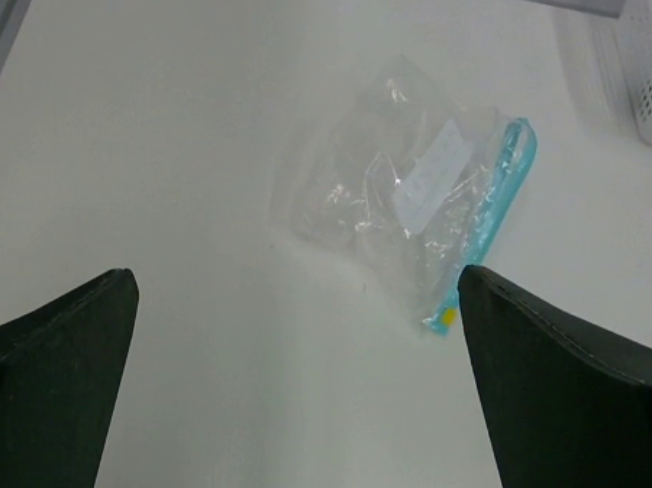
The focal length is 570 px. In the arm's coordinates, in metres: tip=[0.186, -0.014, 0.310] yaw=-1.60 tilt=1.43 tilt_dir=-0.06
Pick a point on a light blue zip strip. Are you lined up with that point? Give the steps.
Light blue zip strip: at (486, 216)
Spot straight below the gripper: (221, 456)
Gap right in the picture ≈ 0.221 m
Gap up in the picture ≈ 0.203 m
Picture right, in the arm's axes = (cos(yaw), sin(yaw)) = (cos(-1.60), sin(-1.60)) = (-0.029, -1.000)
Picture up, in the arm's axes = (-sin(yaw), cos(yaw)) = (1.000, -0.029)
Move = gap right * picture right + gap up * picture up = 0.221 * (-0.029, -1.000) + 0.203 * (1.000, -0.029) = (0.197, -0.227) m
New position = tip + move = (0.186, -0.014) + (0.197, -0.227) = (0.383, -0.241) m
Distance to move = sqrt(0.197^2 + (-0.227)^2) = 0.301 m
Lined up (within 0.02 m)? 0.301 >= 0.02, so no
